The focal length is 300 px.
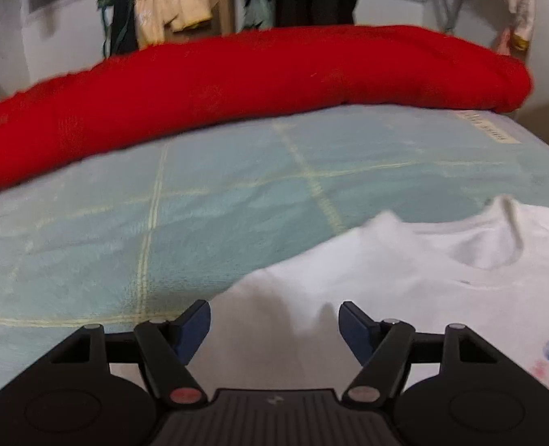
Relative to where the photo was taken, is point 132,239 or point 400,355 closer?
point 400,355

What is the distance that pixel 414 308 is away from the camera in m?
0.168

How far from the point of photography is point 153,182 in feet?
1.038

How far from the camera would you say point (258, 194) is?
0.286 meters

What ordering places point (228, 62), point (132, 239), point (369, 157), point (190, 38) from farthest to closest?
1. point (190, 38)
2. point (228, 62)
3. point (369, 157)
4. point (132, 239)

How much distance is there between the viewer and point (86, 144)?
14.69 inches

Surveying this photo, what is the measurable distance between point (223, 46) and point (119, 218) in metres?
0.359

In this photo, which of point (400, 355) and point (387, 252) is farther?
point (387, 252)

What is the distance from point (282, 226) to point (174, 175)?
150mm

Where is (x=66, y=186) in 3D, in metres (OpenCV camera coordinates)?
(-0.277, -0.052, 0.334)

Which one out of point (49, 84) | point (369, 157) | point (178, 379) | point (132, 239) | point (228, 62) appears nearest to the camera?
point (178, 379)

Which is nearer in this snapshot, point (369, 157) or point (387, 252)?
point (387, 252)

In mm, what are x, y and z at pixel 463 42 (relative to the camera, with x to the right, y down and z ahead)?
(462, -452, 541)

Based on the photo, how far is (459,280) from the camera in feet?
0.592

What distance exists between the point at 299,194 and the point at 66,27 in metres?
2.328

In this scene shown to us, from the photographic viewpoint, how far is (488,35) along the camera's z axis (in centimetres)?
131.3

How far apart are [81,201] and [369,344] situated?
0.333 metres

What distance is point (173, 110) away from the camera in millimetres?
387

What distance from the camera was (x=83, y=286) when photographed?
0.673ft

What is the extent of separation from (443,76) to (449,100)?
0.050 meters

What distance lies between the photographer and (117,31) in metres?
1.167

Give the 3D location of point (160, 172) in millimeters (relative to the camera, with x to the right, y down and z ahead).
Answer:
(-133, -60, 334)

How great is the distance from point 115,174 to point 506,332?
0.423 m
